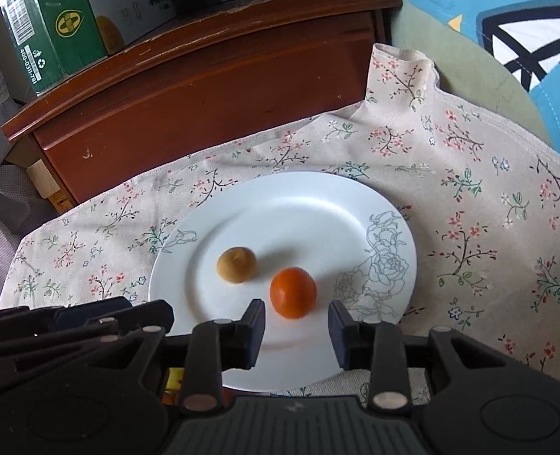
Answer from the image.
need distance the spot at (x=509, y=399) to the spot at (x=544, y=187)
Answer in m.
0.188 m

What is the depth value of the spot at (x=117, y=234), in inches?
12.9 in

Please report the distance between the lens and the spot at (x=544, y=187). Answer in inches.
6.5 in

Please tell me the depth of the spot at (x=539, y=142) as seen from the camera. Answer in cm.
15.3 cm

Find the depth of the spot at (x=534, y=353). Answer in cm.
14.7 cm

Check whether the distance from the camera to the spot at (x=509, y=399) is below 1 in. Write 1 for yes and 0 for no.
0

